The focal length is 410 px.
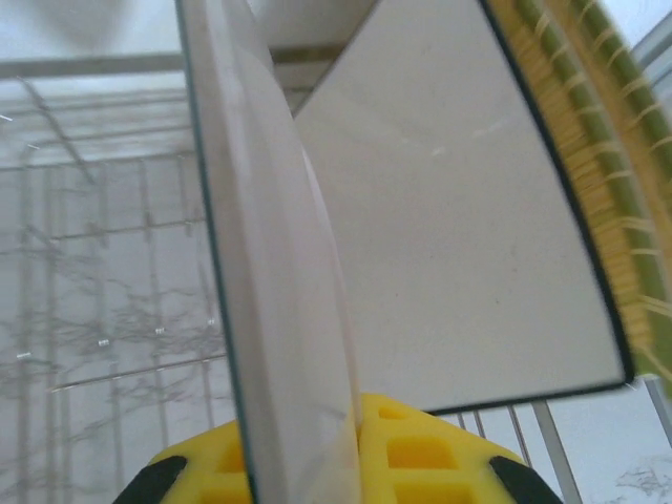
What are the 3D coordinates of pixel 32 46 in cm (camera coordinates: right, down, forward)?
(-18.3, -12.6, 24.7)

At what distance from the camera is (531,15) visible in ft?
0.609

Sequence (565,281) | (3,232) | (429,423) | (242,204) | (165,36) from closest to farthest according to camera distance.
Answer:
(242,204), (429,423), (565,281), (165,36), (3,232)

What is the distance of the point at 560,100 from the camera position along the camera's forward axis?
0.181 meters

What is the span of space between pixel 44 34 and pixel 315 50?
0.546ft

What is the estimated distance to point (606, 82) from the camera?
196 mm

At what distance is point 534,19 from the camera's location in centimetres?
18.5

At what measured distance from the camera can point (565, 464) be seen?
0.334m

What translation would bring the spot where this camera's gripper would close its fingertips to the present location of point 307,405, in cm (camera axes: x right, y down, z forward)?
(-0.4, -1.6, -3.7)

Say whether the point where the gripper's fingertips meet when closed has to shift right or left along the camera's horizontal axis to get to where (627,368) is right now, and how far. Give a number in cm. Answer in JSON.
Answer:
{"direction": "right", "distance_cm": 8.7}

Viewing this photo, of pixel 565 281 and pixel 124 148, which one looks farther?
pixel 124 148

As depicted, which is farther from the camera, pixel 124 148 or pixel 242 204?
pixel 124 148

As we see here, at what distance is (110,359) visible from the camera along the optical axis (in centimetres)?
31.1

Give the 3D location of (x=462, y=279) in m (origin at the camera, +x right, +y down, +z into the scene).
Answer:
(0.056, 0.011, 0.183)

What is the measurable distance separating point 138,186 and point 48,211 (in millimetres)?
73

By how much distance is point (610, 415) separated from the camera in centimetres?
35.2

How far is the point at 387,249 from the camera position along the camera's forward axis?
8.77 inches

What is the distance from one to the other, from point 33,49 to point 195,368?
235 millimetres

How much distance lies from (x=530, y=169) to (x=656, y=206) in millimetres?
69

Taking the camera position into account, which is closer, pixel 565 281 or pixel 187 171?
pixel 565 281

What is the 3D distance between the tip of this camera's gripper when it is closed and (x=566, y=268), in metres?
0.100

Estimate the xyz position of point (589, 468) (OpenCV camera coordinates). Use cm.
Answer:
(20.8, 17.5, 33.5)

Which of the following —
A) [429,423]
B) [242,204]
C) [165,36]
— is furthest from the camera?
[165,36]

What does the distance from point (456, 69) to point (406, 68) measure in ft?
0.110

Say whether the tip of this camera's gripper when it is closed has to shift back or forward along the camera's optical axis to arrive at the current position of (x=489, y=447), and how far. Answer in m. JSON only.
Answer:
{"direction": "back", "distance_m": 0.027}

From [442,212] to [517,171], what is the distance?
40 mm

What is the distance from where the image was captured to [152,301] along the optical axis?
0.328 meters
